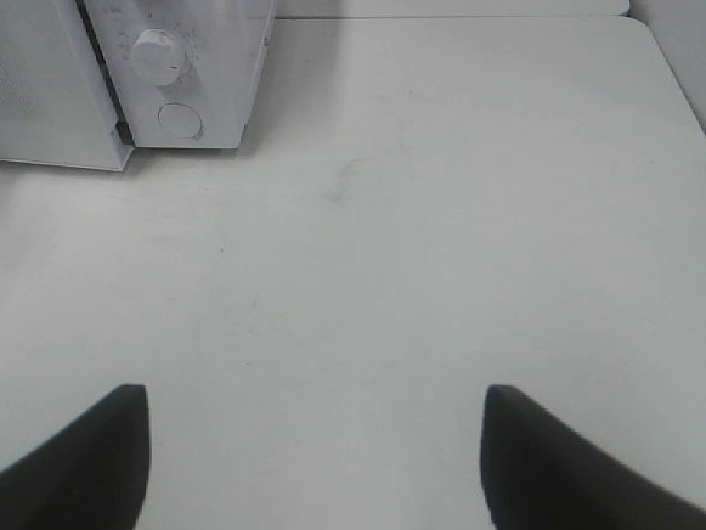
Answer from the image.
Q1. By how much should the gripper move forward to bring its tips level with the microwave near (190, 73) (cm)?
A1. The microwave near (190, 73): 38.8 centimeters.

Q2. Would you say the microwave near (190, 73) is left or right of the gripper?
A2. Left.

